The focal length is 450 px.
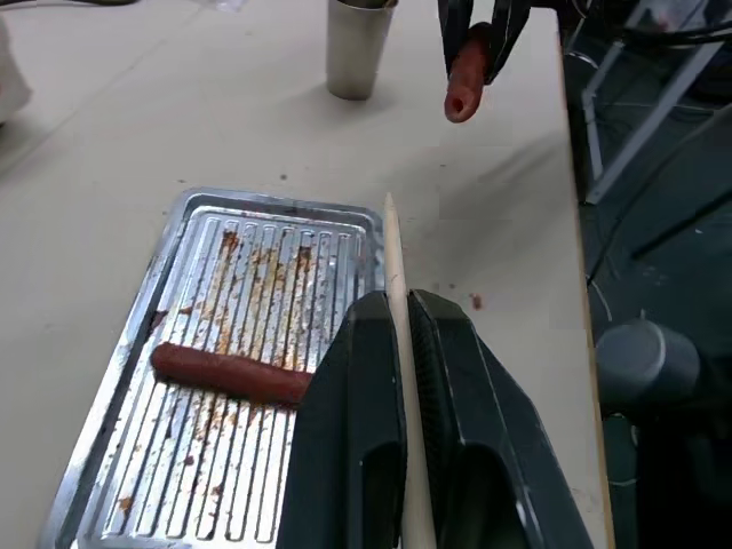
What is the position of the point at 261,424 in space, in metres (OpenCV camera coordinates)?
(-0.051, 0.074, 0.223)

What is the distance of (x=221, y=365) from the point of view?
226 millimetres

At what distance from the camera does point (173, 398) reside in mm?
226

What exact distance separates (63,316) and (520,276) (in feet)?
0.926

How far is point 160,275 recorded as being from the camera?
0.887 feet

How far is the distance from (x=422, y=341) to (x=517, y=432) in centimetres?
2.3

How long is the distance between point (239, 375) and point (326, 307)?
0.228 ft

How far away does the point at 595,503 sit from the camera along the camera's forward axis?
8.70 inches

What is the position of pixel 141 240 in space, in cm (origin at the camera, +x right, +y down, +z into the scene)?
(-14.3, -2.3, 28.7)

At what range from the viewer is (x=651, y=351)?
1.395ft

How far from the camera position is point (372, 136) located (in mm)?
392

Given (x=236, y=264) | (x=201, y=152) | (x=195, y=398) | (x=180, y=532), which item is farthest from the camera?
(x=201, y=152)

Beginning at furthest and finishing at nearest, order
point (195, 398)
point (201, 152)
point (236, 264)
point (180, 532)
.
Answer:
point (201, 152) → point (236, 264) → point (195, 398) → point (180, 532)

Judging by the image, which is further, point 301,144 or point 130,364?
point 301,144

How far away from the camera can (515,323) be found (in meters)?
0.283

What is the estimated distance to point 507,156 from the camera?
1.306 feet

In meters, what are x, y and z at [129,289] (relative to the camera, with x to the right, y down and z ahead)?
(-0.138, 0.008, 0.264)

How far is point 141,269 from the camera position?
274 millimetres

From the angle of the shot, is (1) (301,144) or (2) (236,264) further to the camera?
(1) (301,144)

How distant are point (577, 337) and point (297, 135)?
267 millimetres

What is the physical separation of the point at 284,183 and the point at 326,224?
5.3 cm

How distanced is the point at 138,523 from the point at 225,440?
0.047m

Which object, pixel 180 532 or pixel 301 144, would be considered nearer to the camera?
pixel 180 532
